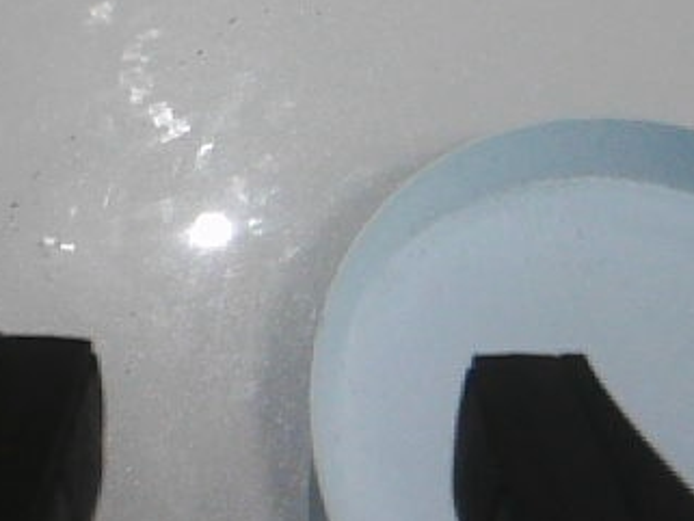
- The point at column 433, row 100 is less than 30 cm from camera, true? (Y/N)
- N
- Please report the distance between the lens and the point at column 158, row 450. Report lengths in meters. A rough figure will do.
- 0.29 m
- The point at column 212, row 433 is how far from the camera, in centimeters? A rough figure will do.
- 29 cm
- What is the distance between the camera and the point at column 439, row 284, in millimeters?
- 320 mm
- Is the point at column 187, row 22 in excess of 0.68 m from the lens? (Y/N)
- N
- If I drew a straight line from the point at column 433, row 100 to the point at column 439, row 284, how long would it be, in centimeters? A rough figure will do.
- 7 cm
